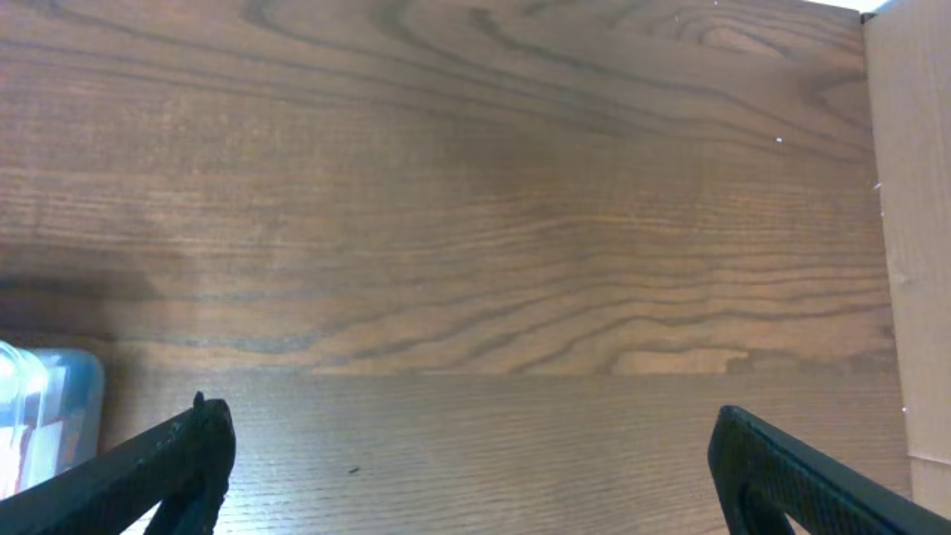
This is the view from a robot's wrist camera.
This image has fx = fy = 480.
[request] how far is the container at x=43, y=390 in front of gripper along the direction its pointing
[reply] Roughly 119 mm
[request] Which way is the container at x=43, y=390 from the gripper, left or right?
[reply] Left
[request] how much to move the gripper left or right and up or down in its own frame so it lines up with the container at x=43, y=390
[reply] Left 215 mm, down 85 mm
